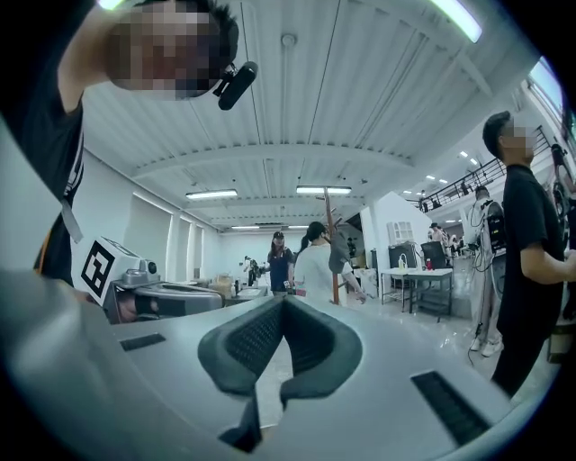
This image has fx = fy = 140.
### What depth does the camera see the spot at pixel (345, 226) at (centimeters)? Return JSON.
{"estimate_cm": 538}

### depth from camera for the spot at pixel (388, 210)
I need it in centimeters. Return JSON.
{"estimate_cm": 386}

### The spot at pixel (222, 275) closer than the spot at pixel (201, 112)? Return JSON.
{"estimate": false}

### What's the extra depth of the spot at pixel (359, 256) beyond the spot at pixel (391, 264) (centimeters)? Return JSON.
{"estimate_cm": 125}

